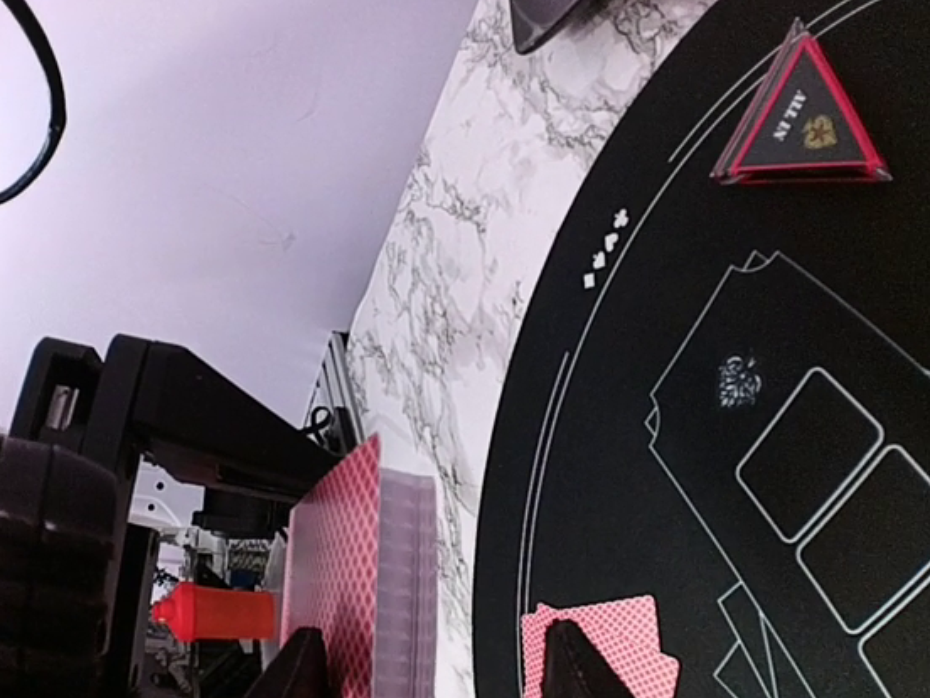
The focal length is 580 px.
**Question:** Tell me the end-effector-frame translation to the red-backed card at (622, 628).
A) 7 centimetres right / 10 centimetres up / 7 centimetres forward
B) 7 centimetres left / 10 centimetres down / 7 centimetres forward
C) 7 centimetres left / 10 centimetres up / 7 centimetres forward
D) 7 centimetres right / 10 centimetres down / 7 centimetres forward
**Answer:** D)

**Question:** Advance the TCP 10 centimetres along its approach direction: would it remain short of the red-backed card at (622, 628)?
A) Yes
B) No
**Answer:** B)

